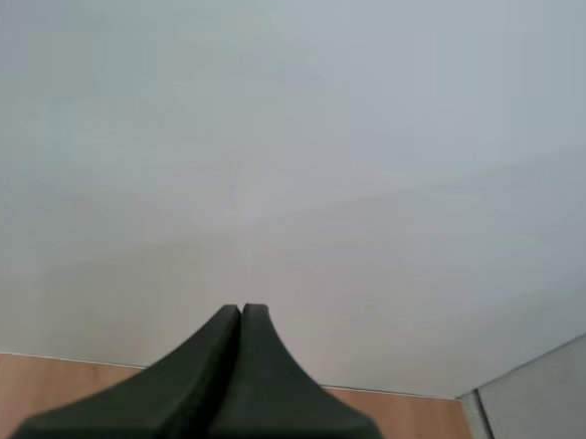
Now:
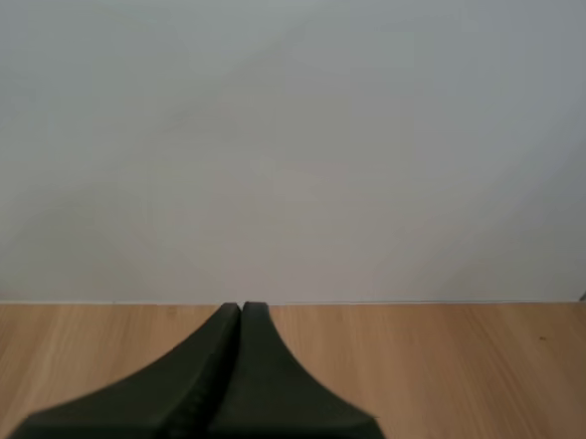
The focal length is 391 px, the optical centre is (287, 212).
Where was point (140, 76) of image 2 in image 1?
[119, 223]
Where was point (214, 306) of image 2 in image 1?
[139, 370]
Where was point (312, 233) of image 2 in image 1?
hidden
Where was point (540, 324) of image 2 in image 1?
[421, 419]
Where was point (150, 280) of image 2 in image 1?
[78, 346]
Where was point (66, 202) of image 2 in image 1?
[3, 287]
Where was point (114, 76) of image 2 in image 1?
[90, 218]
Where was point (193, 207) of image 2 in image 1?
[142, 310]
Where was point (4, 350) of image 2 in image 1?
out of view
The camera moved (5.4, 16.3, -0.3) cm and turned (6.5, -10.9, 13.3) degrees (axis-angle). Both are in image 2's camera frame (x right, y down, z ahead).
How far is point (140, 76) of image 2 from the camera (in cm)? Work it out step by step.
Match in image 1: (119, 223)
Lens distortion: small
Corrected for the turn = (119, 223) rotated by (-6.5, 10.9, -13.3) degrees = (211, 294)
Shift in y = 294 − 76 = 218 px
Pixels from centre = 294 − 212 = 82 px
Depth = (focal length × move down − pixels from centre × move ahead) ÷ shift = (391 × 16.3 − 82 × (-0.3)) ÷ 218 = (6373.3 − (-24.6)) ÷ 218 = 6397.9 ÷ 218 = 29.3 cm
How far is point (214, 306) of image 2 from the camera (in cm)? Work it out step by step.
Match in image 1: (139, 370)
Lens distortion: small
Corrected for the turn = (139, 370) rotated by (-6.5, 10.9, -13.3) degrees = (258, 438)
Shift in y = 438 − 306 = 132 px
Pixels from centre = 438 − 212 = 226 px
Depth = (focal length × move down − pixels from centre × move ahead) ÷ shift = (391 × 16.3 − 226 × (-0.3)) ÷ 132 = (6373.3 − (-67.8)) ÷ 132 = 6441.1 ÷ 132 = 48.8 cm
